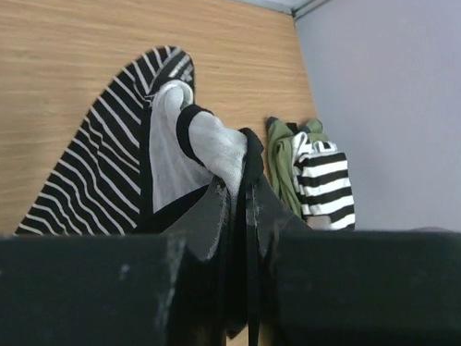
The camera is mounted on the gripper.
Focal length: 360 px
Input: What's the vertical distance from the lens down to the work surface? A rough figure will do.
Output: 499 mm
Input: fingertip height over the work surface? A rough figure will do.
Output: 388 mm
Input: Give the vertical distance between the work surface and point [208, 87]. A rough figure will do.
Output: 0 mm
